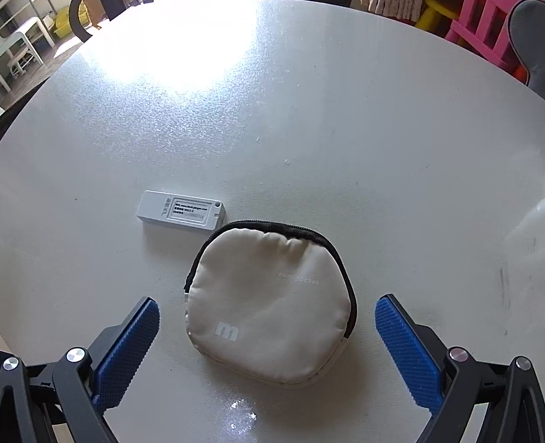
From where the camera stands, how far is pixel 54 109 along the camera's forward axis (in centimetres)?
23.8

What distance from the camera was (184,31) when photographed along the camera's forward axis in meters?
0.270

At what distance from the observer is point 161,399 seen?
120 mm

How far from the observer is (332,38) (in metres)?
0.240

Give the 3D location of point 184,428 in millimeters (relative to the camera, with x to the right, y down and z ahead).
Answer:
(-50, 119, 113)

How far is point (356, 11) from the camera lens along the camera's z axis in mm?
273

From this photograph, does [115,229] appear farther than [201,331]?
Yes

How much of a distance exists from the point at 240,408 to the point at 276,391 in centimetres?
2.2

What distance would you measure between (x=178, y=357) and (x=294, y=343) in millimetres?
69

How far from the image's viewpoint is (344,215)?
0.522 feet

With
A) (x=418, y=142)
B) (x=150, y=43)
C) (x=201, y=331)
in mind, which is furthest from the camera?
(x=150, y=43)

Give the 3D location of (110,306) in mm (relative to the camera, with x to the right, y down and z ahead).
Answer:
(-104, 55, 143)

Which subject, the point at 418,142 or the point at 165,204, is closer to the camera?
the point at 165,204

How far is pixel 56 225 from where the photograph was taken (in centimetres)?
16.9

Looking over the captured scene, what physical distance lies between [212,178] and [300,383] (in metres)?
0.135

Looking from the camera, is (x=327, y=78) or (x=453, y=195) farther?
(x=327, y=78)

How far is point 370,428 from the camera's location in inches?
4.28

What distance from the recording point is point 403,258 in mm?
146

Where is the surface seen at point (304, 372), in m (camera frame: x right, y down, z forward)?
(0.015, 0.071, 0.111)

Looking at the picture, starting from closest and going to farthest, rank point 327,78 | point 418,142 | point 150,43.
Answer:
point 418,142 < point 327,78 < point 150,43

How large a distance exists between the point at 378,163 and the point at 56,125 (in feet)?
1.107

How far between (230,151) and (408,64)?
214 mm

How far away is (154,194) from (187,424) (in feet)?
0.474
